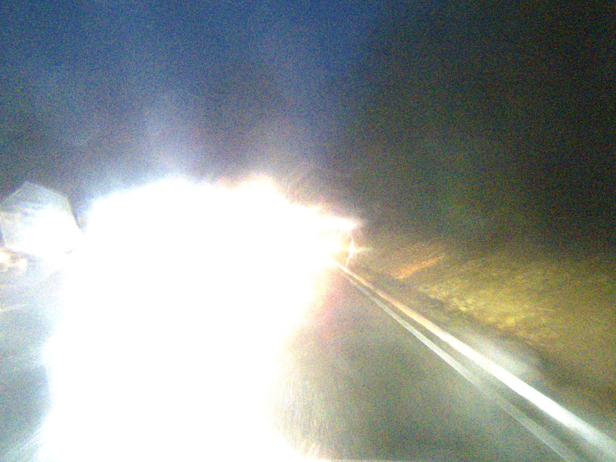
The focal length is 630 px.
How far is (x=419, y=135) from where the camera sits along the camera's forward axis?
3135cm

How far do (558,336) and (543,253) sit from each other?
5.34 meters

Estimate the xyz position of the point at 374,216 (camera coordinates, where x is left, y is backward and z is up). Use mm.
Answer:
(-5728, -54053, 1218)

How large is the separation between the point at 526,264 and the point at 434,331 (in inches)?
144

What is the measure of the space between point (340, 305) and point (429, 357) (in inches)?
214

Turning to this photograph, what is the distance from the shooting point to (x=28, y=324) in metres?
9.57

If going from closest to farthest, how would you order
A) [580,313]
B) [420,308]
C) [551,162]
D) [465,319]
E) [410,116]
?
[580,313] < [465,319] < [420,308] < [551,162] < [410,116]

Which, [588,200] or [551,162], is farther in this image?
[551,162]

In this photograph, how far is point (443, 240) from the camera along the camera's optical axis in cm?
2405

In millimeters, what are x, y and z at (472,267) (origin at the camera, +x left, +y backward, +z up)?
(-4195, -15967, -882)

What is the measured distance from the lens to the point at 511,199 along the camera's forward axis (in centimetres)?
1907

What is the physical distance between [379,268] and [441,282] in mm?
10423

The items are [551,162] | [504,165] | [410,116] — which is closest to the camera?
[551,162]

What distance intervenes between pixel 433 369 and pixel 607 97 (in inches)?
358

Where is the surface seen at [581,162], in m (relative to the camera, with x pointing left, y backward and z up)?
(-6.92, -15.76, 1.66)

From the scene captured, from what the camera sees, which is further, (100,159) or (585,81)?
(100,159)

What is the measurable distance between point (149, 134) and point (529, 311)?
5316 cm

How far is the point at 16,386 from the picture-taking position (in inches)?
245

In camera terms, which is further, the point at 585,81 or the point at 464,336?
the point at 585,81

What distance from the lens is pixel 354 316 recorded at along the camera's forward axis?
11700 millimetres

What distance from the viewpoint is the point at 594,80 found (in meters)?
16.0

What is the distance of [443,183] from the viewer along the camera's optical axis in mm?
29673

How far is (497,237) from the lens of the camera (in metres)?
18.9
